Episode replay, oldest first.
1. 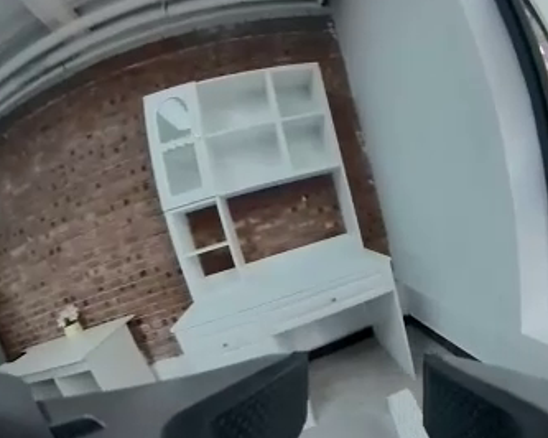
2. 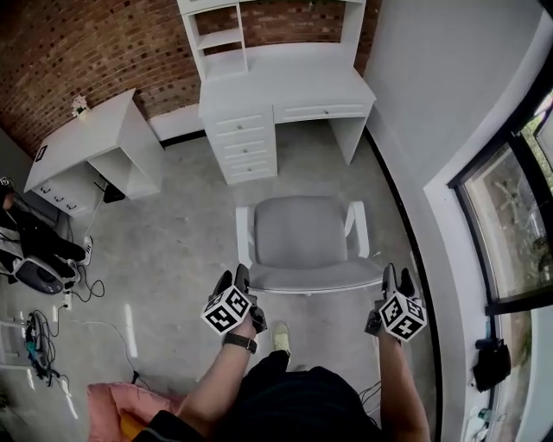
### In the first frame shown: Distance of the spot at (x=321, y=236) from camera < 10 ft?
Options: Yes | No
Yes

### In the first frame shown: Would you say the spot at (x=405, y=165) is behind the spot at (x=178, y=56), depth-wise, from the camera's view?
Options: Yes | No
No

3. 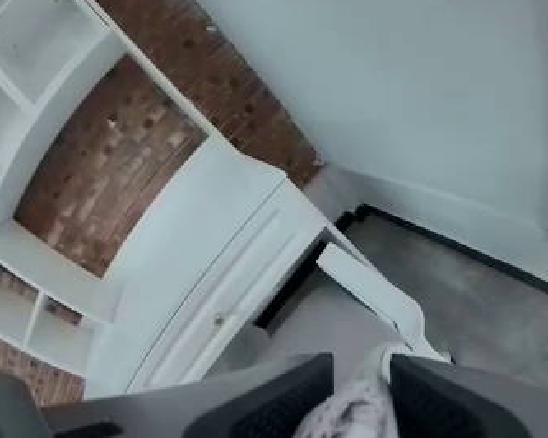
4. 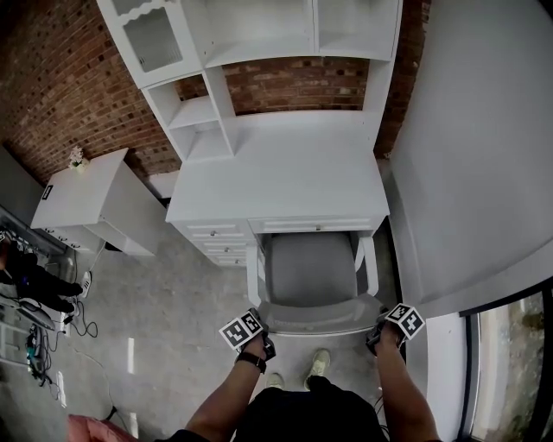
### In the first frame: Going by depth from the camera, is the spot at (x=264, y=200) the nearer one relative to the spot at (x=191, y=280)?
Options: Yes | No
No

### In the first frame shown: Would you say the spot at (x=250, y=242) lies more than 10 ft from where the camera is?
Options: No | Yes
No

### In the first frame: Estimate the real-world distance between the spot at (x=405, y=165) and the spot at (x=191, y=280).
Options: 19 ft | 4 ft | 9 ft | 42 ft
4 ft

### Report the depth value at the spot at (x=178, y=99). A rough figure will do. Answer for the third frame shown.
2 ft.

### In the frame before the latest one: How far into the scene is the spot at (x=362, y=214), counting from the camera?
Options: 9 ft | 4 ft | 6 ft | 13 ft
4 ft

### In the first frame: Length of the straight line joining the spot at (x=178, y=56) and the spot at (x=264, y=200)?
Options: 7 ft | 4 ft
4 ft

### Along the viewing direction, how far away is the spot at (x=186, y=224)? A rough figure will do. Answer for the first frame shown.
5 ft.

